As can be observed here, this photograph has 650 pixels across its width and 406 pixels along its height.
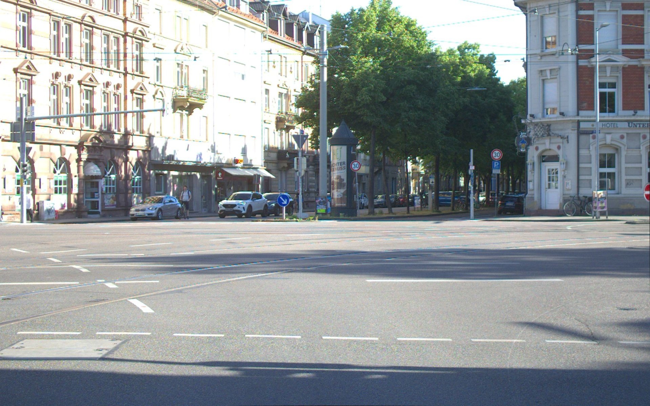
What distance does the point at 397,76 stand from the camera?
68923mm

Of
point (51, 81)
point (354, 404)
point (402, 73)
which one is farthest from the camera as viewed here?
point (402, 73)

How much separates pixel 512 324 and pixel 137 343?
410cm

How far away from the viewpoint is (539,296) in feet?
49.5

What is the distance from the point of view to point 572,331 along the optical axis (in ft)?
38.6

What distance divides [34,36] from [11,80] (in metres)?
3.88

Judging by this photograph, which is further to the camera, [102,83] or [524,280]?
[102,83]

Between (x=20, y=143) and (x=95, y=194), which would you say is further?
(x=95, y=194)

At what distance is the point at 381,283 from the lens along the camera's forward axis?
54.7 feet

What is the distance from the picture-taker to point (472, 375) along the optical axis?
9004 millimetres

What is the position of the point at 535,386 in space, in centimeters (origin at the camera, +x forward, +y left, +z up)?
(863, -158, -139)

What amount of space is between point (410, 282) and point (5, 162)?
4577cm

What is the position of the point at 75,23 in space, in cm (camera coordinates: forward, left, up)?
(6647, 1418, 999)

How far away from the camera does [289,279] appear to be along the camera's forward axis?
17.0 meters

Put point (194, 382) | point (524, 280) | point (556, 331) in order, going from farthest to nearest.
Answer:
point (524, 280) > point (556, 331) > point (194, 382)

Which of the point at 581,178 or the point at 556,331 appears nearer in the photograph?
the point at 556,331

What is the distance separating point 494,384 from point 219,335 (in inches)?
125

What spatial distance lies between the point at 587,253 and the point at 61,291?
11.8 m

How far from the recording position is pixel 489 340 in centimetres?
1104

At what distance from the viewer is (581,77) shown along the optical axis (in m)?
57.6

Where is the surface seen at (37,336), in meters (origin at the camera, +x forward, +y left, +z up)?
(10.67, 2.63, -1.26)

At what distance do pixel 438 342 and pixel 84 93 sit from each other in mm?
58804

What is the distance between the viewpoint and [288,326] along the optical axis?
1154 cm
